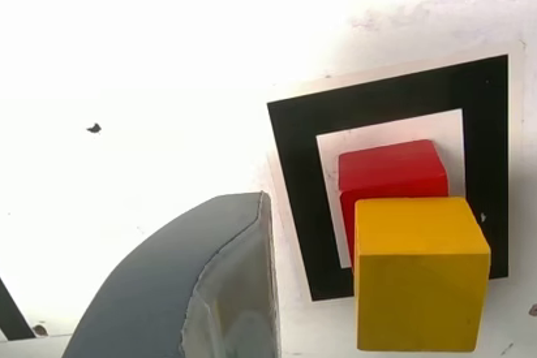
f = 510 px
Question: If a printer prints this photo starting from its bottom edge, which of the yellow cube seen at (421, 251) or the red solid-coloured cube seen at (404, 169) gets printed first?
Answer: the yellow cube

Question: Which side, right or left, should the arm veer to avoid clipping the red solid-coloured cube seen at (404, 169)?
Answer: left

